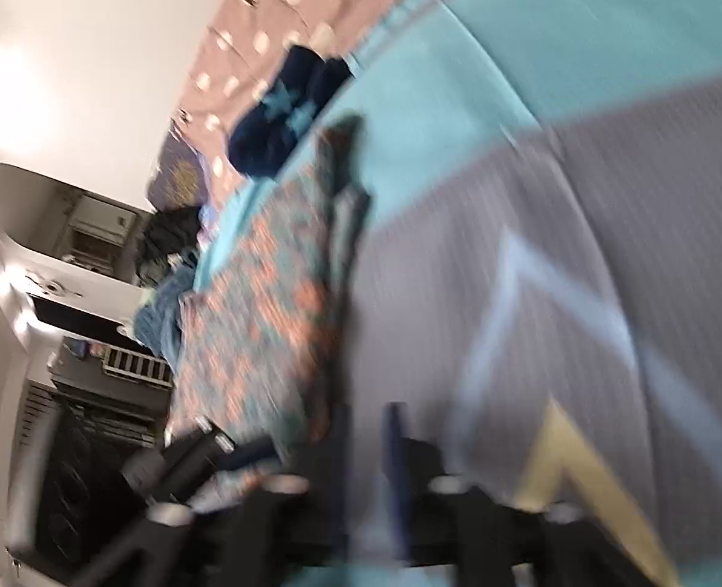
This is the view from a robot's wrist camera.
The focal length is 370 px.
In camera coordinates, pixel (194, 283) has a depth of 120.7 cm.
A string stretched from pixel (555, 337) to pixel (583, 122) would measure 9.4 cm.
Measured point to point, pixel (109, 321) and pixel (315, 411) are 427.8 cm apart.
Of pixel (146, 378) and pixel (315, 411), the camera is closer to pixel (315, 411).
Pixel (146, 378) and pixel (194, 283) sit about 365.6 cm from each other.
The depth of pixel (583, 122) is 12.3 cm.
